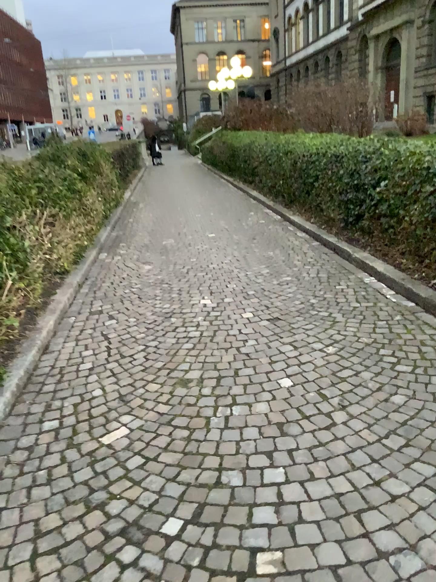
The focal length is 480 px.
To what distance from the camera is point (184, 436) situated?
8.04 feet

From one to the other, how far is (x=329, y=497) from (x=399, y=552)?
33 centimetres

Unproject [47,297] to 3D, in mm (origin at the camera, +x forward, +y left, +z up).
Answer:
(4668, 1647, -128)

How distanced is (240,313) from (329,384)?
1.36 meters

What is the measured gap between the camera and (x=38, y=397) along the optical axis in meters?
2.97

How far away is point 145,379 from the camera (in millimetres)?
3100

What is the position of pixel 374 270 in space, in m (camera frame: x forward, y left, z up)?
(5.00, -1.64, 0.15)

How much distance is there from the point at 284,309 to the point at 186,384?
1379 millimetres

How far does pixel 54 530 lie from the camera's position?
1923mm

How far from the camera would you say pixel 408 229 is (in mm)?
4789

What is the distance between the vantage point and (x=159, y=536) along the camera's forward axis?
1.84 metres

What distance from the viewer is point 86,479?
2.19m

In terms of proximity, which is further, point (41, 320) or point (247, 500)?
point (41, 320)

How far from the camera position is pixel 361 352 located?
3.18m

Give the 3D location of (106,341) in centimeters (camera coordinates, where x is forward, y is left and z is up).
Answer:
(375, 86, -44)

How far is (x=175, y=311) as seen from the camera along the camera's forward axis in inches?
167

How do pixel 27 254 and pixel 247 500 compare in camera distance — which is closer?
pixel 247 500

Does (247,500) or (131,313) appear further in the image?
(131,313)

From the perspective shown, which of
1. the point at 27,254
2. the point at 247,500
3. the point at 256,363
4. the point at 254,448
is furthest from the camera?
the point at 27,254

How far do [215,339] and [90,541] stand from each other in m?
1.92

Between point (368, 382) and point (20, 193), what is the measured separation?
11.0 ft

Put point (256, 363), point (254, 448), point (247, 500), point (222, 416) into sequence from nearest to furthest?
point (247, 500) < point (254, 448) < point (222, 416) < point (256, 363)

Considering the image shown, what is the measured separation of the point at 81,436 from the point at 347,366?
5.36 ft
